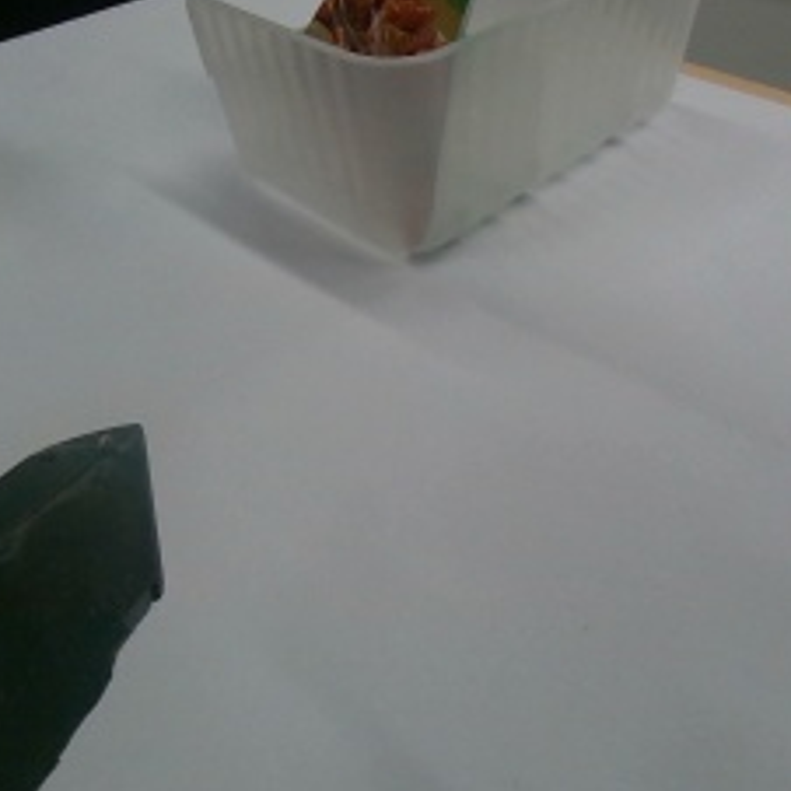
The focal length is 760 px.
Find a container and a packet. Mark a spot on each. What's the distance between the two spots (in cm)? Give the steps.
Container: pixel (404, 145), depth ≈ 28.0 cm
Packet: pixel (421, 29), depth ≈ 28.8 cm
Offset in the image plane ≈ 4.7 cm
Depth offset = 28.8 − 28.0 = 0.8 cm
Straight-line distance = √(offset in the image plane² + depth offset²) = √(4.7² + 0.8²) = 4.8 cm
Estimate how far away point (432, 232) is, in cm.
31.7
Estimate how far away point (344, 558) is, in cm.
23.2
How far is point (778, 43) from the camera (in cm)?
160.7
